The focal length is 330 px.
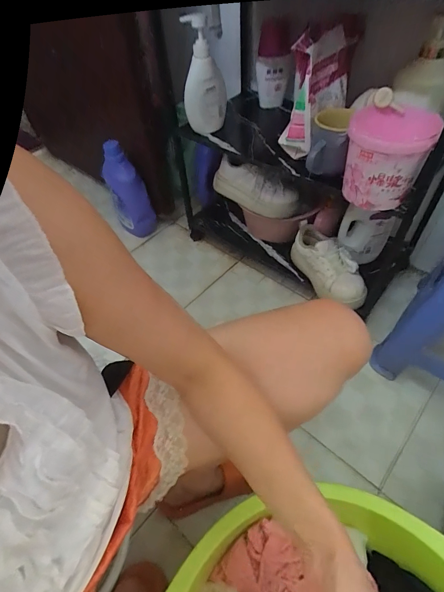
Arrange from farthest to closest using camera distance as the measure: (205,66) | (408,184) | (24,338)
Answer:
1. (205,66)
2. (408,184)
3. (24,338)

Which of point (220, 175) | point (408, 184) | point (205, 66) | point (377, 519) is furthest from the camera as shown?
point (220, 175)

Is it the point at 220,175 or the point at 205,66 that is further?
the point at 220,175

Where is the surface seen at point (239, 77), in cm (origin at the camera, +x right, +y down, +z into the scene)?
(4.9, -61.1, 91.9)

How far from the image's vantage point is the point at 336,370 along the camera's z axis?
1.257 feet

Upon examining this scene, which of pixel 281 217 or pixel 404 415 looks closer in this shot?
pixel 404 415

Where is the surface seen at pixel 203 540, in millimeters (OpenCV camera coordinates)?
(-26, 335, 450)

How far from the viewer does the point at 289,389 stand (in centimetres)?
40.4

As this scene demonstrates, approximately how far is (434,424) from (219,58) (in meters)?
1.097

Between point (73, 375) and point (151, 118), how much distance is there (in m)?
0.793

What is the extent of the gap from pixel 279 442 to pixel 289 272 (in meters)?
0.629

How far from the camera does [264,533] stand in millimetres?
473

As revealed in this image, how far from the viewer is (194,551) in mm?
445

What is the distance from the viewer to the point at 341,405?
2.338ft

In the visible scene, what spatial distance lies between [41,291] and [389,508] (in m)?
0.521

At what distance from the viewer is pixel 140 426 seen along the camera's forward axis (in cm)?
41.5

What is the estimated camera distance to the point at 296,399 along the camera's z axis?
40.5 centimetres

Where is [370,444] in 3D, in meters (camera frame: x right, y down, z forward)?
(0.305, 0.304, 0.674)

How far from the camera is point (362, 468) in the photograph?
2.129 feet

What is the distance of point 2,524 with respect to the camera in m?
0.212

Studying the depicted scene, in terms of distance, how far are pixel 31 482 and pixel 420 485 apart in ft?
2.259

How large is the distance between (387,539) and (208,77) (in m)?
0.887

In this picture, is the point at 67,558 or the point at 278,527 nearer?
the point at 67,558
